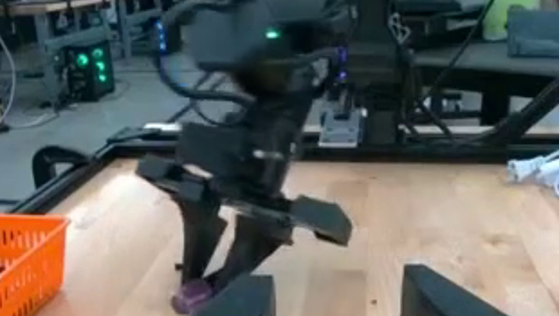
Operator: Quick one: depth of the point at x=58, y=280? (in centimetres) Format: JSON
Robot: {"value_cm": 46.5}
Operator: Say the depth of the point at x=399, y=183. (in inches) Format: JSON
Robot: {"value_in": 26.7}
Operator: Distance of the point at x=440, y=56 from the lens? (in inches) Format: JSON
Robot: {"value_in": 46.1}
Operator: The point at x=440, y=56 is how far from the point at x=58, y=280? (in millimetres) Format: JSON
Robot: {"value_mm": 915}
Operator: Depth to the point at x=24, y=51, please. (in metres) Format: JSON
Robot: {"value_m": 4.177}
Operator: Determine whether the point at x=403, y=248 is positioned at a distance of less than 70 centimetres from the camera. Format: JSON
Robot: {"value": true}
